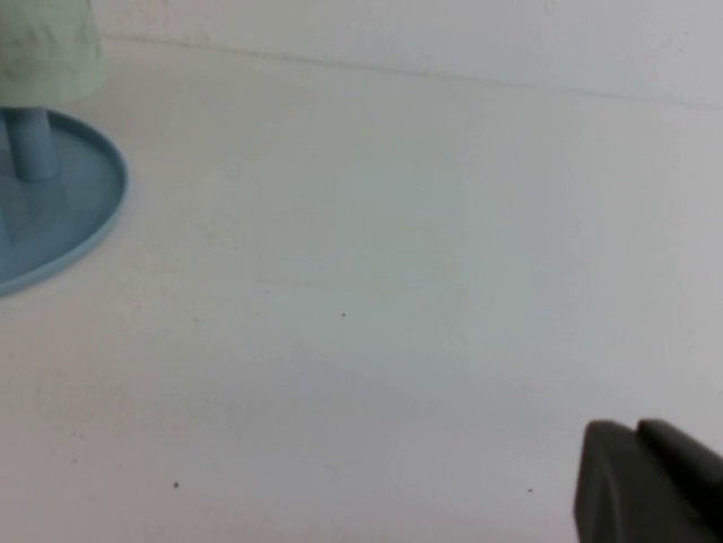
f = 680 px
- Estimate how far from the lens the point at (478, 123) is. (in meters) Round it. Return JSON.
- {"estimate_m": 0.51}
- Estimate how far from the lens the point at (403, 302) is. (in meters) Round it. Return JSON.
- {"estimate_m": 0.35}
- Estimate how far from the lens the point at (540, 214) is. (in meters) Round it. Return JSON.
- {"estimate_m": 0.43}
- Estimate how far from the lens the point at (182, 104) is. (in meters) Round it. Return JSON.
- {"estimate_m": 0.48}
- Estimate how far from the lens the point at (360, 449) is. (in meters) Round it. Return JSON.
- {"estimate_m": 0.28}
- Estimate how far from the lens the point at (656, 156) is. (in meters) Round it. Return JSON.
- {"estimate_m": 0.50}
